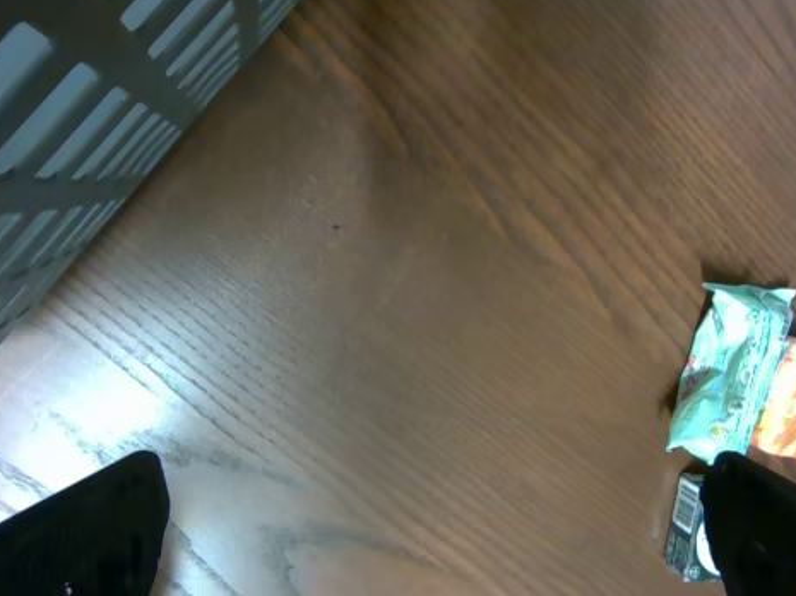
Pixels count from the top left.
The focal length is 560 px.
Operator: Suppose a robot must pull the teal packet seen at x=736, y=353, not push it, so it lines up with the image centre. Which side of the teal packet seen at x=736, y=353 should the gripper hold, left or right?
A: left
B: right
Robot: A
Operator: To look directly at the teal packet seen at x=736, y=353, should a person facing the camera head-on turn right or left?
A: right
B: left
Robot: B
